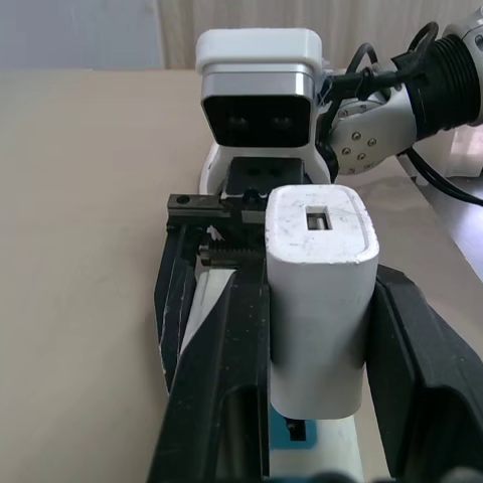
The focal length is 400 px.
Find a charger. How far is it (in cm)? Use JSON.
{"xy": [321, 299], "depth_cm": 7.8}
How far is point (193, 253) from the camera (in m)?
0.184
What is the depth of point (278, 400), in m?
0.096
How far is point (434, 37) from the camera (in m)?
0.240
